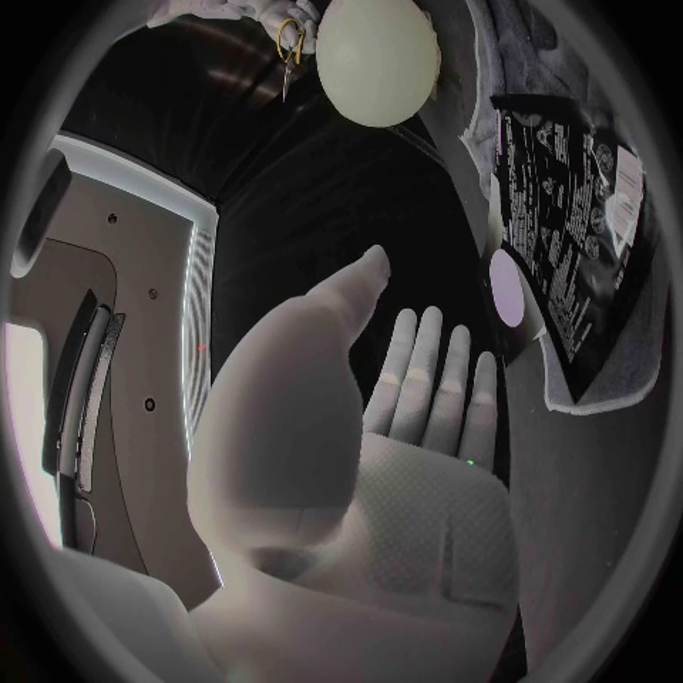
Distance from camera: which is greater, the surface at <325, 251> or the surface at <441, 279>?
[A] the surface at <325, 251>
[B] the surface at <441, 279>
A
Give the depth of the surface at <253, 225> relative to the camera.
[A] 221.8 cm
[B] 104.9 cm
[C] 468.7 cm
B
How long would a straight line from the surface at <416, 162> to the surface at <461, 212> be?
[A] 12.0 cm
[B] 25.4 cm
[C] 5.7 cm
B
Can you tell how far the surface at <185, 387> is from the camera?
[A] 229.2 cm
[B] 106.0 cm
[C] 495.7 cm
B
